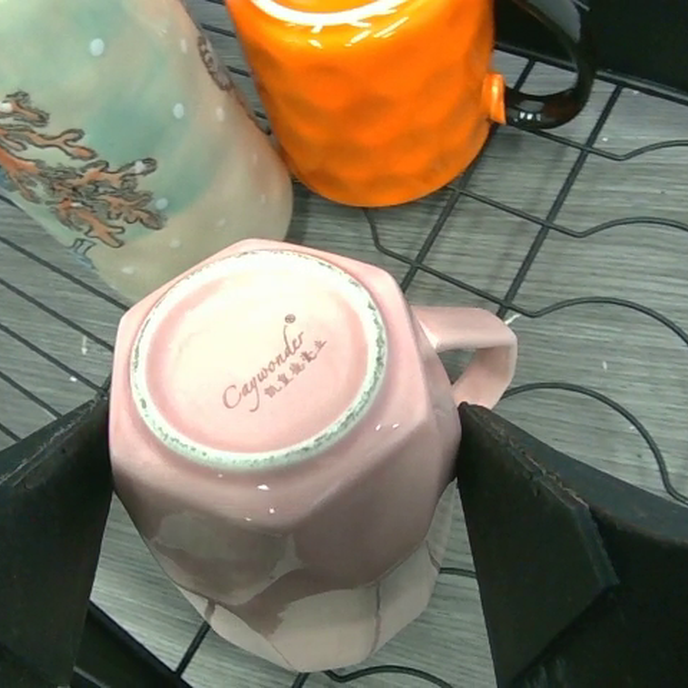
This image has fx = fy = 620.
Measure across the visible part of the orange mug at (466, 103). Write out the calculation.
Real span ~ 11.1 cm
Opposite edges: (263, 103), (584, 103)
Apparent span = 584 - 263 = 321 px
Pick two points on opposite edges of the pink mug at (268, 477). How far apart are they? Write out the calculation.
Real span ~ 8.5 cm
Opposite edges: (213, 627), (349, 260)
Apparent span = sqrt((349 - 213)**2 + (627 - 260)**2) = 391 px
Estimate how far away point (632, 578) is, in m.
0.072
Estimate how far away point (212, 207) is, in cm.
20.7
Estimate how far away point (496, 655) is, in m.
0.120
